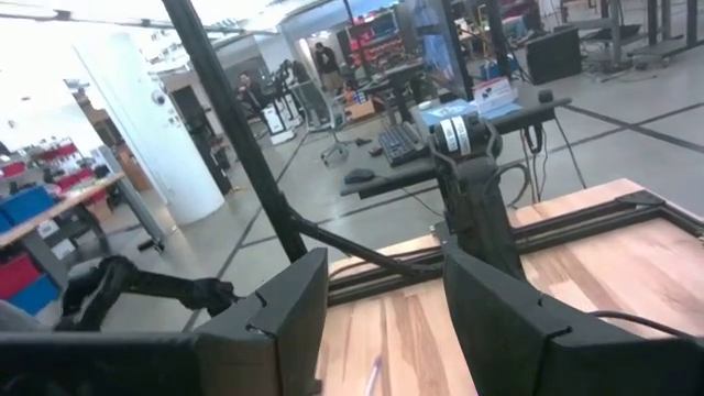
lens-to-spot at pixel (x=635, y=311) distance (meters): 0.55
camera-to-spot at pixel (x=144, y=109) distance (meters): 3.85
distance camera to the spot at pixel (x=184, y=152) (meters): 4.21
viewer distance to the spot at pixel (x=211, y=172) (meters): 4.94
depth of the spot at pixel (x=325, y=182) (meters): 4.32
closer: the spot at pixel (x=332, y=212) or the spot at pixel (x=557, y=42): spot at pixel (x=332, y=212)
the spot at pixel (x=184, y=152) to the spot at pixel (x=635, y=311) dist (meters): 4.46
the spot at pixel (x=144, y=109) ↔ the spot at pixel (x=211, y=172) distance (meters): 1.28
